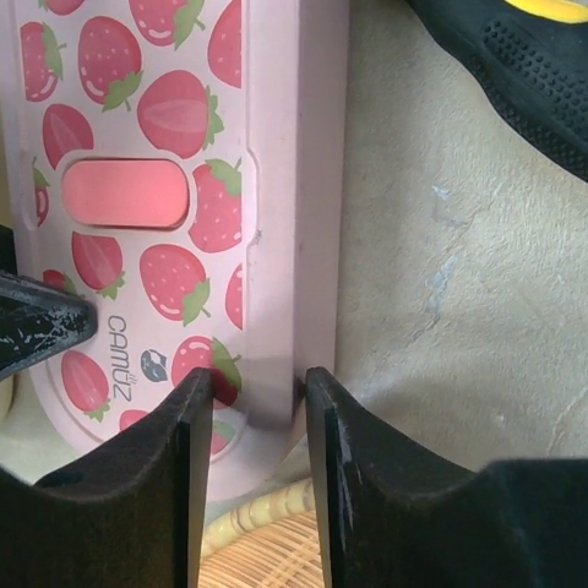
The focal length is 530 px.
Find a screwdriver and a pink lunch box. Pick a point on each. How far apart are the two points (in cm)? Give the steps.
Screwdriver: pixel (580, 86), depth ≈ 11.6 cm
Pink lunch box: pixel (172, 97), depth ≈ 13.6 cm
Difference in the image plane ≈ 9.3 cm
Depth difference = 13.6 - 11.6 = 2.0 cm
Distance = √(difference in the image plane² + depth difference²) = √(9.3² + 2.0²) = 9.5 cm
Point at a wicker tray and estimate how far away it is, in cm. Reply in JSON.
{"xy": [259, 551], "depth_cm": 19.5}
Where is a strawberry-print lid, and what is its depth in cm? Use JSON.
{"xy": [118, 70], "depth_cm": 14.2}
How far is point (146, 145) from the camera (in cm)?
14.2
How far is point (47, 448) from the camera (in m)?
0.26
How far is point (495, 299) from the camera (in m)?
0.16
